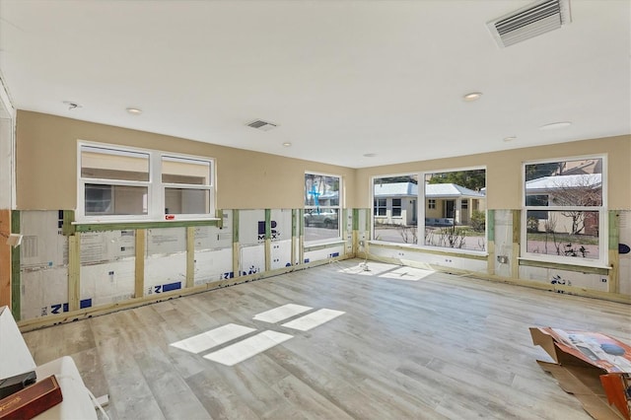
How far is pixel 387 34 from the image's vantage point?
170 centimetres

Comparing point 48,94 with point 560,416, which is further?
point 48,94

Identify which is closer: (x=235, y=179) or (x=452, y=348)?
(x=452, y=348)

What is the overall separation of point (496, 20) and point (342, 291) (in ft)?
12.6

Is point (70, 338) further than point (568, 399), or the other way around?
point (70, 338)

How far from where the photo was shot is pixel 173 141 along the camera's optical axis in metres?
4.17

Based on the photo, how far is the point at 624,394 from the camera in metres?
1.78

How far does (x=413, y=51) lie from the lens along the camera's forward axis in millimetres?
1884

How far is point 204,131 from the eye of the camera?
3881 mm

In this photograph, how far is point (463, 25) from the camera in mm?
1609

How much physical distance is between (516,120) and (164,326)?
490cm

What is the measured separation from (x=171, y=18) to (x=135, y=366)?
2718mm

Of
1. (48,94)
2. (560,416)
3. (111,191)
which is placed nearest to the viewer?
(560,416)

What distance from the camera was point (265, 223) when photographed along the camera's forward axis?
5.38 metres

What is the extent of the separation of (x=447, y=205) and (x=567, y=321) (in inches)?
117

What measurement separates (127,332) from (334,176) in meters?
5.32

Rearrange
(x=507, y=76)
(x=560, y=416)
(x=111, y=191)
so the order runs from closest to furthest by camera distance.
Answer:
(x=560, y=416)
(x=507, y=76)
(x=111, y=191)

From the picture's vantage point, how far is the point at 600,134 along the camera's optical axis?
3.93 metres

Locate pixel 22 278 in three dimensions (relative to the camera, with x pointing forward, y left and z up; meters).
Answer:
(3.06, 3.34, -0.78)

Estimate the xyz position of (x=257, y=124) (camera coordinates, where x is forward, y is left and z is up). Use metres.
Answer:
(3.52, 0.75, 1.12)

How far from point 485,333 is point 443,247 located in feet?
10.2

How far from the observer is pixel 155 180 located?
4.03 metres

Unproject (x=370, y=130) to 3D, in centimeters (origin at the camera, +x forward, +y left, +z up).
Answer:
(381, -77, 112)
